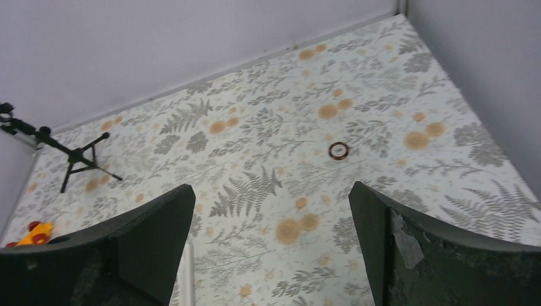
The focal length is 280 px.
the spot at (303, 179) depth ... 0.52 m
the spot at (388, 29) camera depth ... 0.66 m
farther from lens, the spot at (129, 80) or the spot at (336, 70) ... The spot at (129, 80)
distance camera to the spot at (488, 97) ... 0.48 m
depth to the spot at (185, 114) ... 0.72 m
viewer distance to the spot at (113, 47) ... 0.69 m
